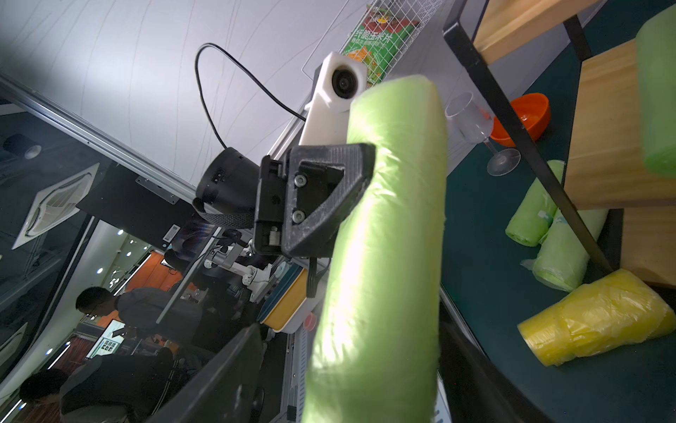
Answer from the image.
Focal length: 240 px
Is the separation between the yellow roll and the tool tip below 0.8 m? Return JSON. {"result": true}
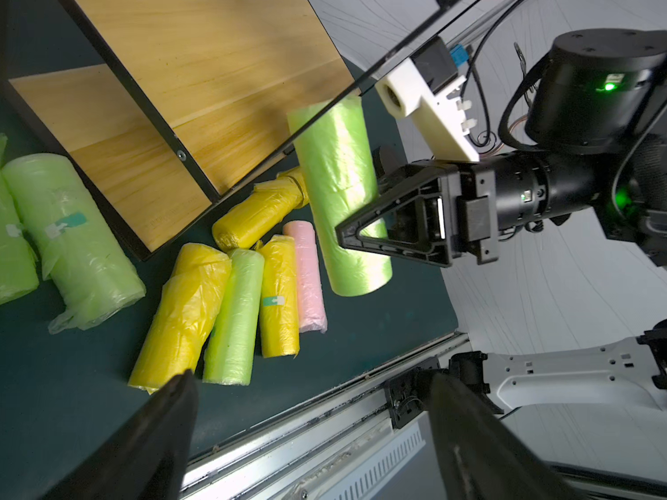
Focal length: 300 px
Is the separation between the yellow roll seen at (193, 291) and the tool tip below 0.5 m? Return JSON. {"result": true}
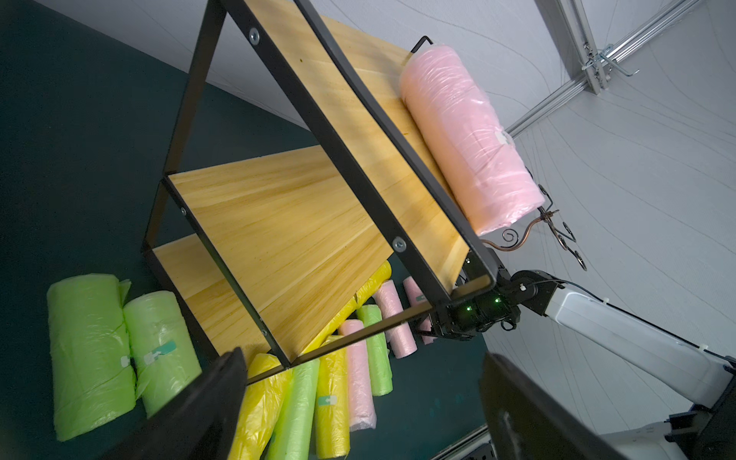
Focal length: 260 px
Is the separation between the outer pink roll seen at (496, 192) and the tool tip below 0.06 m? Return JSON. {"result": false}
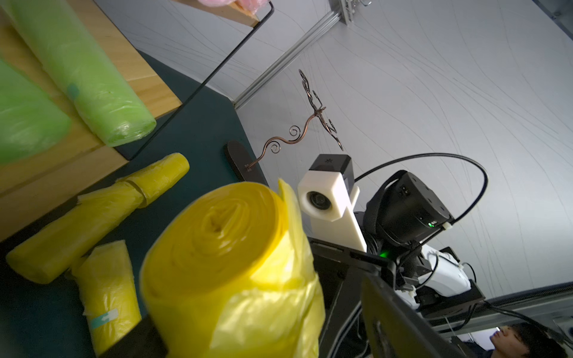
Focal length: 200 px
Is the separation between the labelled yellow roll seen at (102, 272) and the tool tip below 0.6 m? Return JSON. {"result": true}
